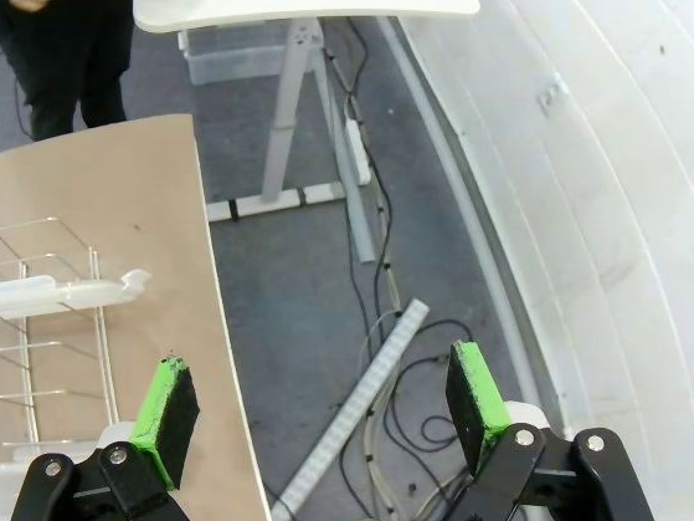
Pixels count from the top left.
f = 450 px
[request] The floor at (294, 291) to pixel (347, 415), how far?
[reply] ~1.6 feet.
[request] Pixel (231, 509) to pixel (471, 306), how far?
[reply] ~4.7 feet.
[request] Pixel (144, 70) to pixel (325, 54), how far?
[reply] ~2.9 feet.
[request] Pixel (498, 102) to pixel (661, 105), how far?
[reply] ~2.3 feet.
